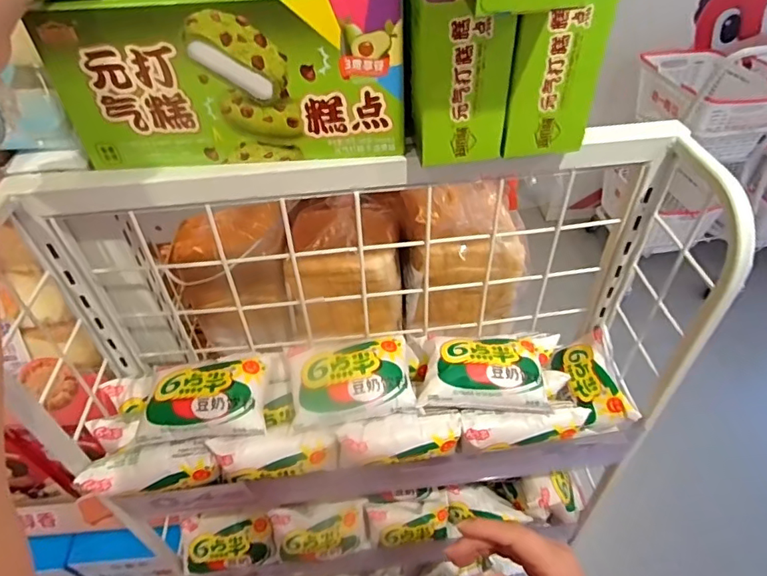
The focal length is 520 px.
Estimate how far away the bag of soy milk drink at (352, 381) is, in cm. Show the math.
Opposite edges: (292, 391), (409, 371)
True size ≈ 9.4 cm
Size in the image = √((409 − 292)² + (391 − 371)²) = 119 px
Distance from the camera = focal length × true size / size in the image = 520 × 9.4 / 119 = 41.1 cm
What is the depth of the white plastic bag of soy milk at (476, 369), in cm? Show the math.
Opposite edges: (418, 396), (548, 401)
True size ≈ 10.1 cm
Size in the image = √((548 − 418)² + (401 − 396)²) = 130 px
Distance from the camera = focal length × true size / size in the image = 520 × 10.1 / 130 = 40.4 cm
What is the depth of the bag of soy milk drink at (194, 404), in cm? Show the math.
Opposite edges: (135, 443), (269, 358)
True size ≈ 12.2 cm
Size in the image = √((269 − 135)² + (443 − 358)²) = 159 px
Distance from the camera = focal length × true size / size in the image = 520 × 12.2 / 159 = 39.9 cm
